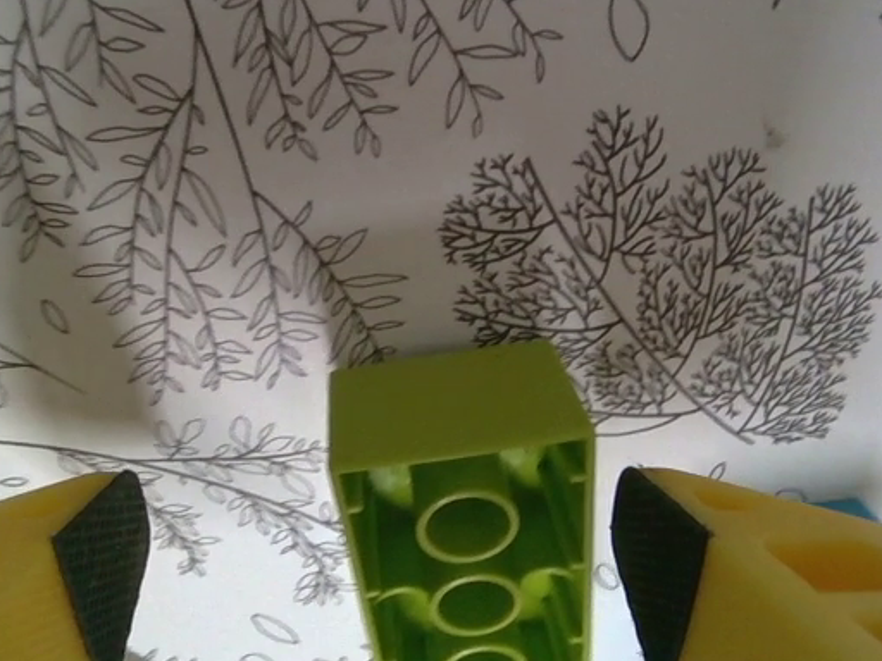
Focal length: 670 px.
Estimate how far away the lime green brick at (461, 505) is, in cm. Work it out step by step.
Physical size ≈ 3.1 cm
Endpoints: (338, 505), (591, 505)
Apparent size = 591 − 338 = 253 px
Distance from the camera = focal length × physical size ÷ apparent size = 670 × 3.1 ÷ 253 = 8.2 cm
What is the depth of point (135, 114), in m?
0.081
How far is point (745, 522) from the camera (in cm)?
7.1
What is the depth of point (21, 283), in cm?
9.1
